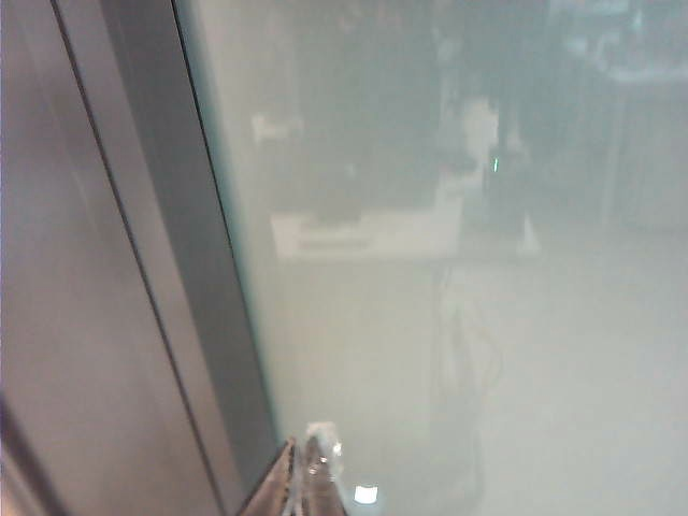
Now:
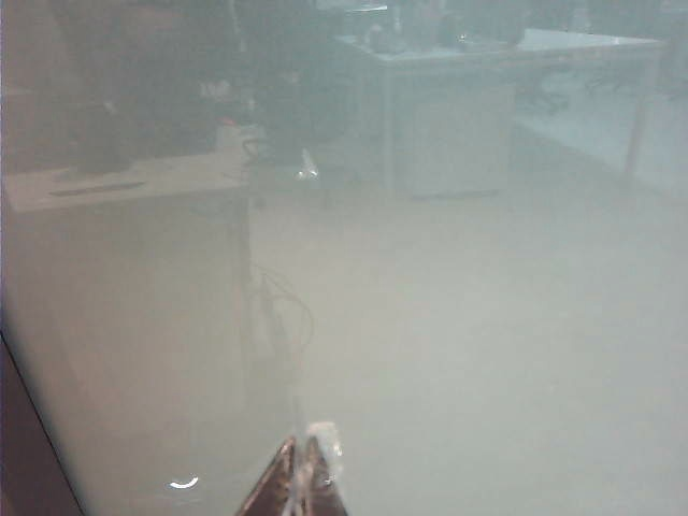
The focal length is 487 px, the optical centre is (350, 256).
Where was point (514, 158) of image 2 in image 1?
out of view
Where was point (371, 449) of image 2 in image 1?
out of view
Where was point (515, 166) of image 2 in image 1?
out of view
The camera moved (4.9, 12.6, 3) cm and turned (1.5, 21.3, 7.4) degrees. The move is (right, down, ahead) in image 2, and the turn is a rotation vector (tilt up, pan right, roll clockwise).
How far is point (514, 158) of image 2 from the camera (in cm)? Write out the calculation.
Match in image 1: out of view, so can't triangulate
Depth by eye: about 23.9 cm
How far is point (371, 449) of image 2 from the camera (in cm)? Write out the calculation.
Match in image 1: out of view, so can't triangulate
Depth by eye: about 33.6 cm
